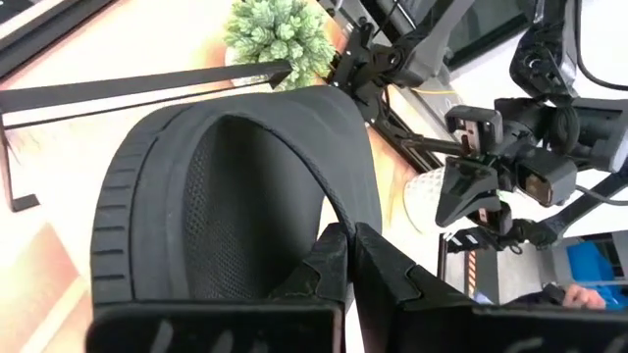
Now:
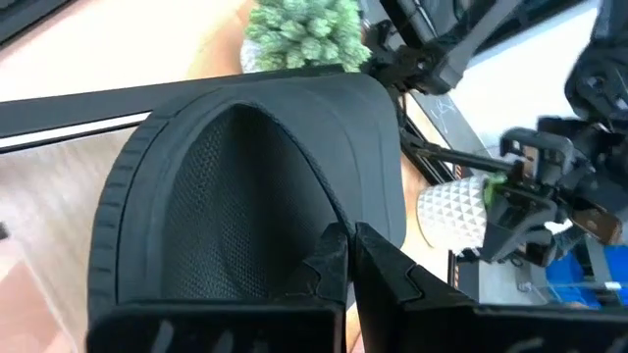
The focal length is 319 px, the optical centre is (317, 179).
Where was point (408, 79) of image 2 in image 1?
[384, 75]
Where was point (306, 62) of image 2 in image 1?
[275, 61]
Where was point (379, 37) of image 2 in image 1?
[361, 39]
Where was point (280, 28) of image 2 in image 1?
[251, 35]
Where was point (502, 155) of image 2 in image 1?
[451, 132]
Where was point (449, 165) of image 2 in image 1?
[439, 155]
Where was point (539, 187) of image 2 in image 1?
[483, 157]
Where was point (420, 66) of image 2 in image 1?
[392, 61]
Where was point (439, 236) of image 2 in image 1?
[425, 221]
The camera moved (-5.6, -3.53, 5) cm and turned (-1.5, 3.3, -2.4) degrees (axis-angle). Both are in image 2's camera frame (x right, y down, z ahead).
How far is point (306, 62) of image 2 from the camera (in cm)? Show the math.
In image 1: (275, 61)
Lens distortion: small
With the camera's turn undone = (275, 61) rotated by (1.5, -3.3, 2.4) degrees = (261, 48)
Disparity in x = 261 - 306 = -45 px
Pixels from centre = 261 - 317 = -56 px
Depth = (focal length * move right - pixels from centre * move ahead) / disparity = (319 * (-5.6) - (-56) * 5) / (-45) = (-1786.4 - (-280)) / (-45) = -1506.4 / (-45) = 33.5 cm
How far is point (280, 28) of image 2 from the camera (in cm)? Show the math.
In image 1: (251, 35)
Lens distortion: small
With the camera's turn undone = (251, 35) rotated by (1.5, -3.3, 2.4) degrees = (237, 20)
Disparity in x = 237 - 280 = -43 px
Pixels from centre = 237 - 317 = -80 px
Depth = (focal length * move right - pixels from centre * move ahead) / disparity = (319 * (-5.6) - (-80) * 5) / (-43) = (-1786.4 - (-400)) / (-43) = -1386.4 / (-43) = 32.2 cm
